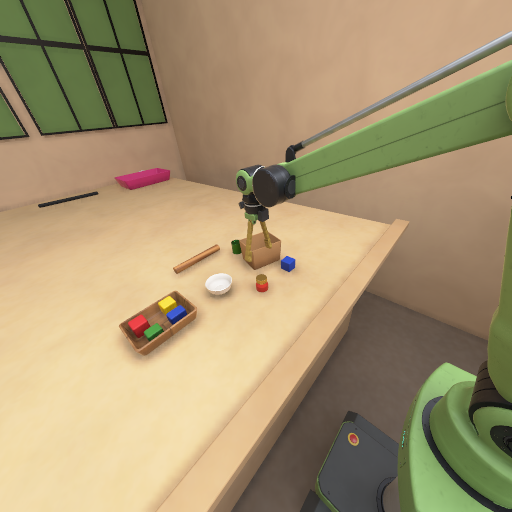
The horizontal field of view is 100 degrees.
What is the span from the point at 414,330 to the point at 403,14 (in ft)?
6.71

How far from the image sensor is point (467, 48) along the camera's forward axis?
106.5cm

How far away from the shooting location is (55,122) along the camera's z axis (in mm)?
2185

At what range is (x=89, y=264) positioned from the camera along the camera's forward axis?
115.1 cm

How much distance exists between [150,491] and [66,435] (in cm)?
26.4

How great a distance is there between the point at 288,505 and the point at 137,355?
106.5 cm

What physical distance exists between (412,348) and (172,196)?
7.885 feet

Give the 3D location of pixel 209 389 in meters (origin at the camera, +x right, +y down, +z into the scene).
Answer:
(-0.125, 0.359, 0.572)

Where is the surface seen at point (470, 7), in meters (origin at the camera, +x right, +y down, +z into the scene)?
(1.016, -1.178, 1.008)

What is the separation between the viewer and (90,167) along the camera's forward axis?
8.256ft

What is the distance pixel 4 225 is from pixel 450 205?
11.088 feet

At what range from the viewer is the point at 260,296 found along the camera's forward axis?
2.780 feet

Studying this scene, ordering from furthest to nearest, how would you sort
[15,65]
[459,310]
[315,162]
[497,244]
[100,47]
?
[100,47] → [15,65] → [459,310] → [497,244] → [315,162]

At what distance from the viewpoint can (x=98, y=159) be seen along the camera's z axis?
8.354 ft

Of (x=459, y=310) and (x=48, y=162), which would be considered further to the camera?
(x=48, y=162)

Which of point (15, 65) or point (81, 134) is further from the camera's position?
point (81, 134)

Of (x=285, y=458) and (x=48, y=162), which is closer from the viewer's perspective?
(x=285, y=458)

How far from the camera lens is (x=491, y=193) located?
1236mm

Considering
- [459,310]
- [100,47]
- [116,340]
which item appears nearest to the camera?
[116,340]

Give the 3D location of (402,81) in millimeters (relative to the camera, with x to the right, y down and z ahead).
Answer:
(877, -1045, 1273)

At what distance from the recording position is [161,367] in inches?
24.99

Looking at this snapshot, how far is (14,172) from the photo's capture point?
210.4 cm

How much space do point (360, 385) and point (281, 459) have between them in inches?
25.94
